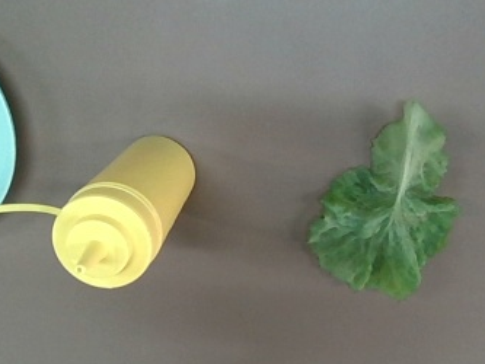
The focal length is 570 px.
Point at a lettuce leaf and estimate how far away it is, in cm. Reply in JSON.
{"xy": [383, 223], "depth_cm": 48.1}
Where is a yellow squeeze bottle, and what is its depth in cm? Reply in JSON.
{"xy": [112, 227], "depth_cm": 32.8}
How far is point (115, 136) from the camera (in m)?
0.479
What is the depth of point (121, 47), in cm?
45.0
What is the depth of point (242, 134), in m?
0.474
